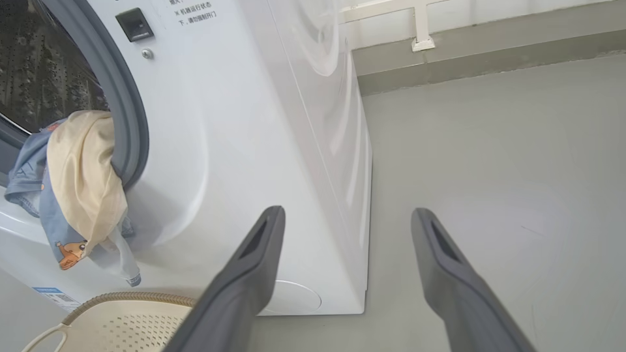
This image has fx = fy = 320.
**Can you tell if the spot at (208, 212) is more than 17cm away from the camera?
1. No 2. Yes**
2.

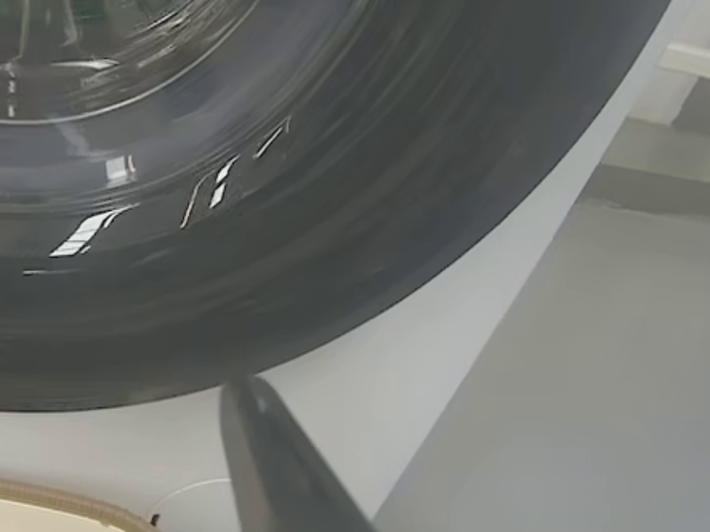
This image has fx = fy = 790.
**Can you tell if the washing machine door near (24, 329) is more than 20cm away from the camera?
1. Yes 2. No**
1.

